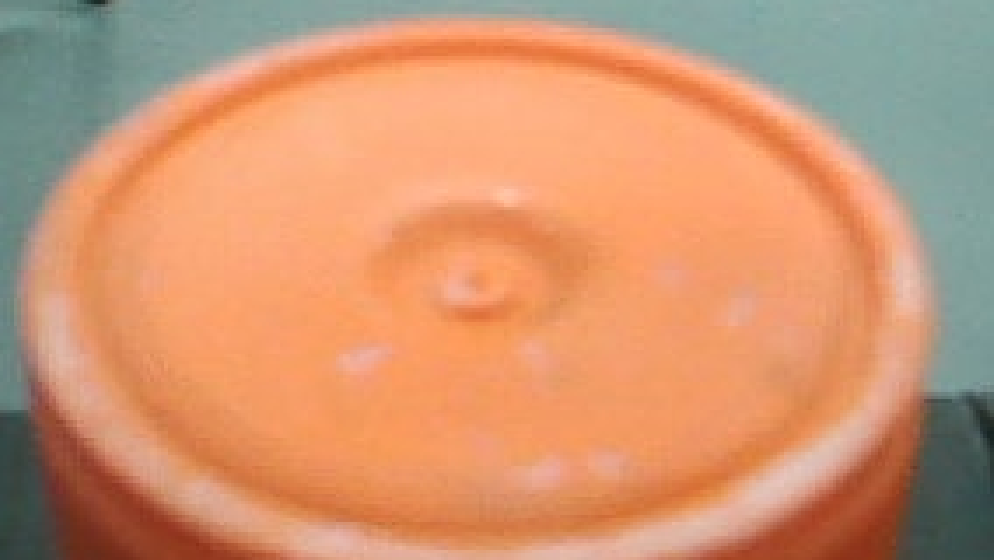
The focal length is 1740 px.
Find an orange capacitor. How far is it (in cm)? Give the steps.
Pixel: (474, 355)
Edges: (47, 481), (908, 481)
Size in the image = 908 - 47 = 861 px
Real size ≈ 3.8 cm
Depth = focal length × real size / size in the image = 1740 × 3.8 / 861 = 7.7 cm
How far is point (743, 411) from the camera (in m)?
0.076
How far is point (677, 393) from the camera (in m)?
0.077
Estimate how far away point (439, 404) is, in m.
0.076
